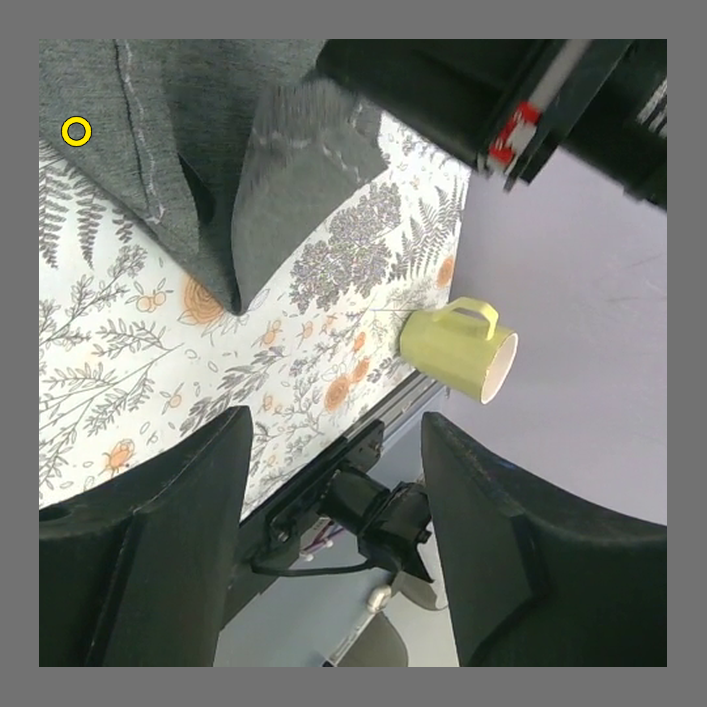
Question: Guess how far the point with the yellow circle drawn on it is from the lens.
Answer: 0.211 m

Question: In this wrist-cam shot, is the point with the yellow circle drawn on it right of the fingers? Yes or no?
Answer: no

